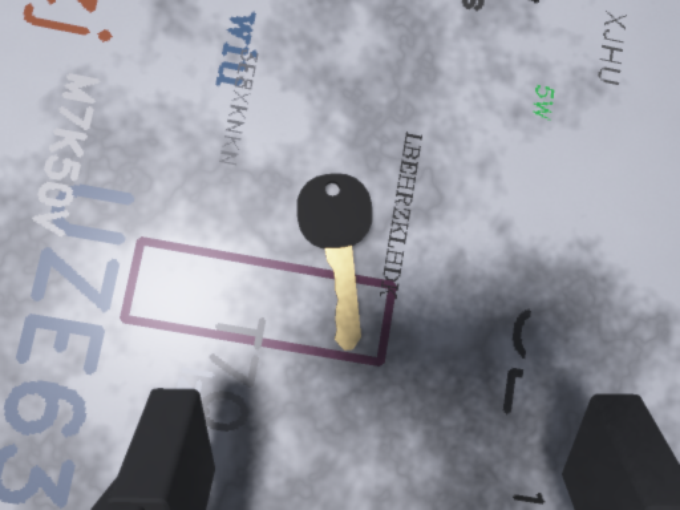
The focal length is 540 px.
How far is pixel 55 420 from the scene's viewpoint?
0.136m

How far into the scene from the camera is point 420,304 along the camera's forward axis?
14.6cm

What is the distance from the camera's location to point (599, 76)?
15.8 cm

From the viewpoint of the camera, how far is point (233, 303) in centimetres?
14.3

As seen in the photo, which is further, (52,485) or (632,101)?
(632,101)

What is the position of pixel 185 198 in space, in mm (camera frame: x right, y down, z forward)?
(-41, -15, 145)

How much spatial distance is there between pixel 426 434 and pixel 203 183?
0.089 m

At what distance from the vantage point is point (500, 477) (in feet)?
0.469

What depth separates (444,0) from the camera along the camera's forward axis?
156mm

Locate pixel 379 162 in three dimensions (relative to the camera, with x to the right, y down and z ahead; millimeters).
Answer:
(11, -25, 150)

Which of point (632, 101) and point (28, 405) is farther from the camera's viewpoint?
point (632, 101)

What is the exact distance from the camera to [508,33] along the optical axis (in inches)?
6.17

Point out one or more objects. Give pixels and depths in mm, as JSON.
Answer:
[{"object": "key", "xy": [338, 238], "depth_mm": 144}]

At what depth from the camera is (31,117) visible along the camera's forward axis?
5.67 inches

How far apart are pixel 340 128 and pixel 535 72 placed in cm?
5.9

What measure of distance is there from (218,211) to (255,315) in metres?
0.029

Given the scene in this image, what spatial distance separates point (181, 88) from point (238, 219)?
1.56 inches
